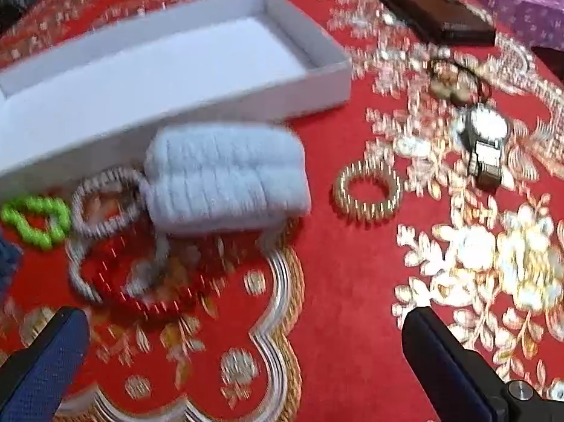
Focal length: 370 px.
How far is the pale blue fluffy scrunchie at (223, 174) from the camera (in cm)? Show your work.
True size ~ 5.3 cm
Edges: (219, 123), (228, 232)
Size in pixels = sqrt((228 - 219)**2 + (232 - 123)**2) = 109 px
Depth = focal length * true size / size in pixels = 370 * 5.3 / 109 = 18.0 cm
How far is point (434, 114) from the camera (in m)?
0.245
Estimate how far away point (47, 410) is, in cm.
7.7
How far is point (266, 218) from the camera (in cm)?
18.1
